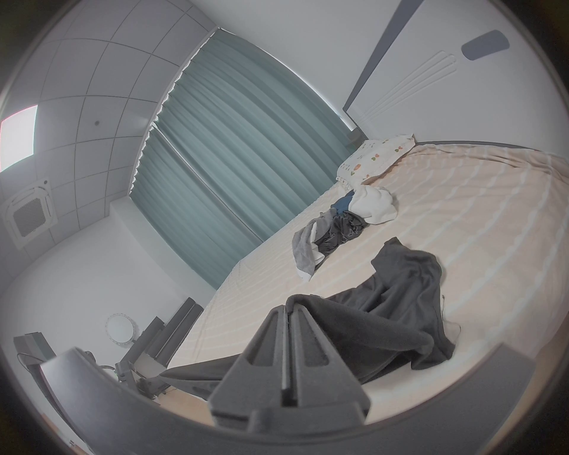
Operator: Which lies at the greater depth: the point at 178,198 or the point at 235,162?
Robot: the point at 178,198
Operator: Camera-to-point at 225,144 range, in feet?
Robot: 5.4 feet
Operator: i need the depth for the point at 236,207
(in feet)
Robot: 6.5 feet
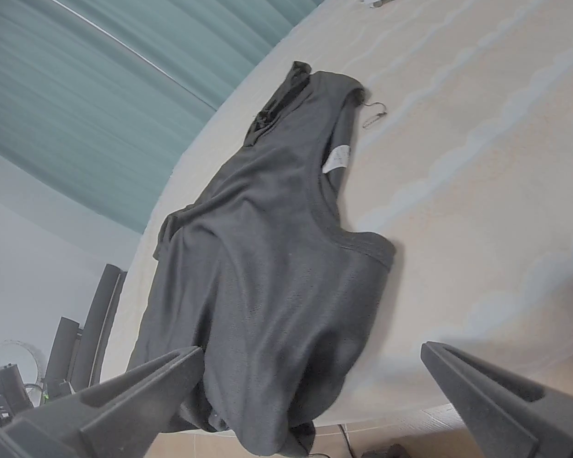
Operator: Which lies at the greater depth: the point at 489,175 or the point at 256,97?
Robot: the point at 256,97
Operator: Camera-to-point at 295,203 range, in feet?
Robot: 0.6 feet
Operator: i need the depth for the point at 368,262
(in feet)
Robot: 0.4 feet
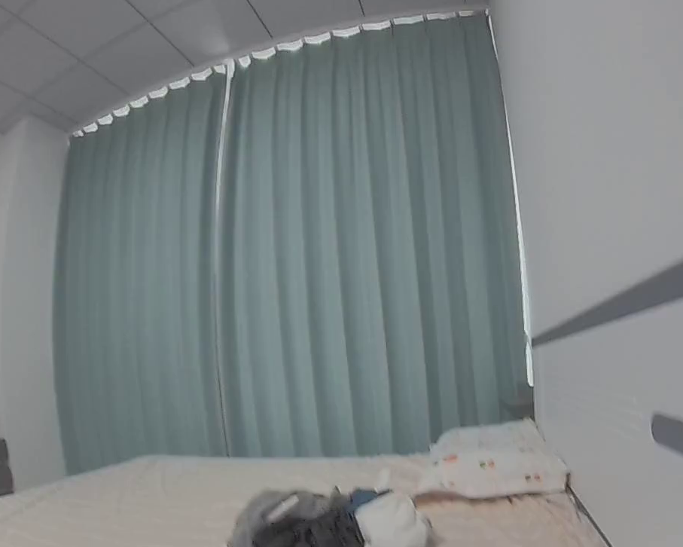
Operator: Which lies at the greater depth: the point at 298,337 or the point at 115,514?
Robot: the point at 298,337
Operator: Camera-to-point at 193,300 range, in feet?
Robot: 8.0 feet
Operator: i need the depth for the point at 260,392
(in feet)
Robot: 7.1 feet
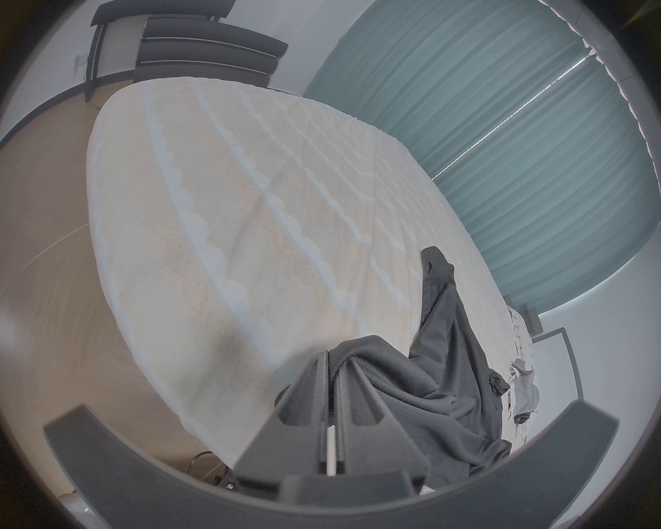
Operator: Camera-to-point at 223,313 range, in feet?
Robot: 0.3 feet
Operator: i need the depth for the point at 196,367
(in feet)
Robot: 0.3 feet
